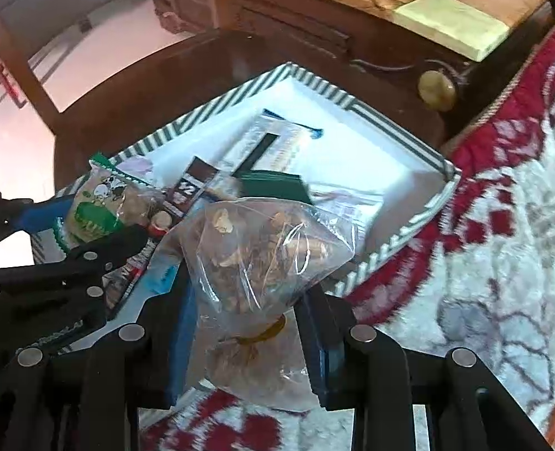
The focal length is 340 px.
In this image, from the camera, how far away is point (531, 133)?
33.1 centimetres

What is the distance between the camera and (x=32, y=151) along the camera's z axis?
3.445ft

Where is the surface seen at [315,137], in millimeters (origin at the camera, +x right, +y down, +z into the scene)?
(37, -84, 322)

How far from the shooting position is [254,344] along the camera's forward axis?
0.122 m

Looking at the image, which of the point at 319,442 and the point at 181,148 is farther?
the point at 181,148

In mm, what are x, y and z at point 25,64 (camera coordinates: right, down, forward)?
(-323, -202, 318)

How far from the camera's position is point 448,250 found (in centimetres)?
26.8

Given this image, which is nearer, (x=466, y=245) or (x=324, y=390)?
(x=324, y=390)

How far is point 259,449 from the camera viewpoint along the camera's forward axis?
0.203 metres

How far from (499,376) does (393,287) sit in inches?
4.64

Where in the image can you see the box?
(353, 157)

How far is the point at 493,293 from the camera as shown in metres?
0.240

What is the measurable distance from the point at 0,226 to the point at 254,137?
229 mm

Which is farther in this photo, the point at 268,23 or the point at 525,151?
the point at 268,23

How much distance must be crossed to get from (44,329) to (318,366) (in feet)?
0.327

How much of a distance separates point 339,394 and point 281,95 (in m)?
0.343

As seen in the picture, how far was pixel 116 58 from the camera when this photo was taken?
4.308 feet

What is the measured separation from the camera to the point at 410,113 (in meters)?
0.341
